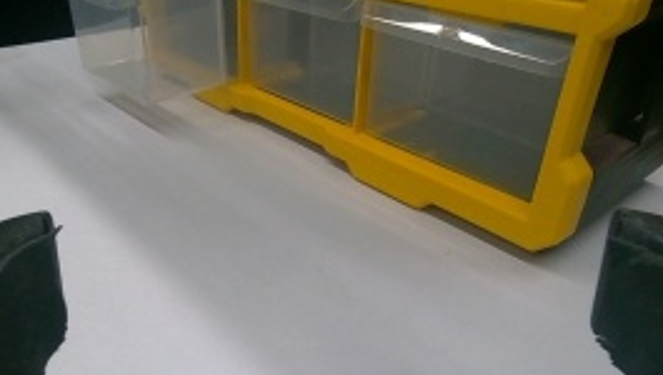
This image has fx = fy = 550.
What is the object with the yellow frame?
It is a small storage cabinet with clear drawers.
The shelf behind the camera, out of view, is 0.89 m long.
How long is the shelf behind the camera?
0.89 m
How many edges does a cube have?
Twelve edges.
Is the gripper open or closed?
It is open.
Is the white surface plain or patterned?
Plain, with no pattern.
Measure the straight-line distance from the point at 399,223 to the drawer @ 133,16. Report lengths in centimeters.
21.5
